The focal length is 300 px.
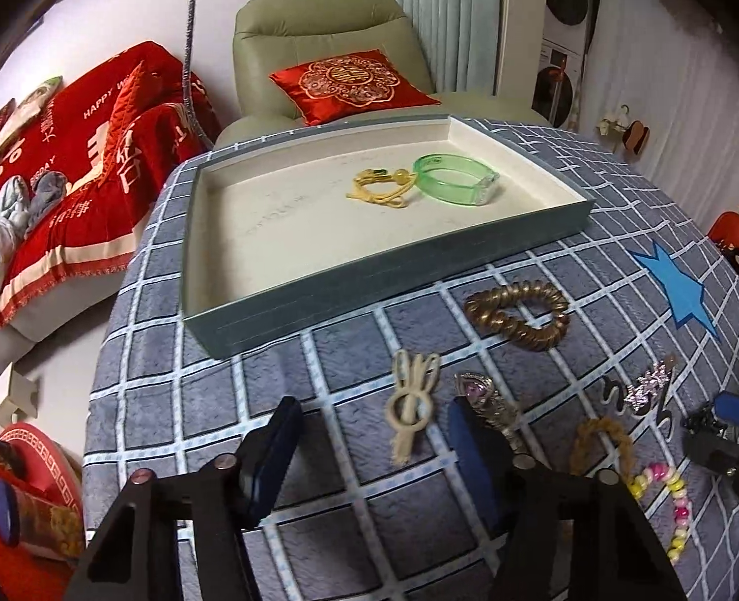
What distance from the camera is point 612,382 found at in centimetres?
12.3

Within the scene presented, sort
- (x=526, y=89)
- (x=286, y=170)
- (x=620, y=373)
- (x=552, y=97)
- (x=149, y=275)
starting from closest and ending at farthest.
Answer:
(x=620, y=373) → (x=149, y=275) → (x=286, y=170) → (x=526, y=89) → (x=552, y=97)

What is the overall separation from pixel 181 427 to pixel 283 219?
0.16m

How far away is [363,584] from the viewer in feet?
0.25

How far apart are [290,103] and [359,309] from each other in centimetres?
102.0

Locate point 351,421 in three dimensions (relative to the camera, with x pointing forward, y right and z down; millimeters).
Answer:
(121, -8, 51)

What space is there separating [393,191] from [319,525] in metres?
0.21

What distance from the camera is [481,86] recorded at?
957mm

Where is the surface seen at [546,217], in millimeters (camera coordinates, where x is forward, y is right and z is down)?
(171, 116, -57)

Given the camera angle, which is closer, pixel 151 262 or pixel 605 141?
pixel 151 262

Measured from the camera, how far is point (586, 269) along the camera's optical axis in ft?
0.59

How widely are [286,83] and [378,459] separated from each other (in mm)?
1057

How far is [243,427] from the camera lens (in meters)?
0.12

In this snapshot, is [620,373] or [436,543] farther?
[620,373]

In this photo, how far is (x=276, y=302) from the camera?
0.430ft

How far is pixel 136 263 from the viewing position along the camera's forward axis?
19.4 centimetres

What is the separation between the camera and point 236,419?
122 mm

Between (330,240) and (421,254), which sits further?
(330,240)

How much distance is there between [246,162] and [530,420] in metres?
0.31

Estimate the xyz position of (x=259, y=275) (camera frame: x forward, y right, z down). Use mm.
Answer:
(176, -67, -16)

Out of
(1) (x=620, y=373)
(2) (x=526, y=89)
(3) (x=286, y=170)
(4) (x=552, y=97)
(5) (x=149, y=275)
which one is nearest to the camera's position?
(1) (x=620, y=373)

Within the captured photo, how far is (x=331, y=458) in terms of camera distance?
0.363 feet

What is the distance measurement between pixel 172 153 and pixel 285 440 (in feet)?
2.68
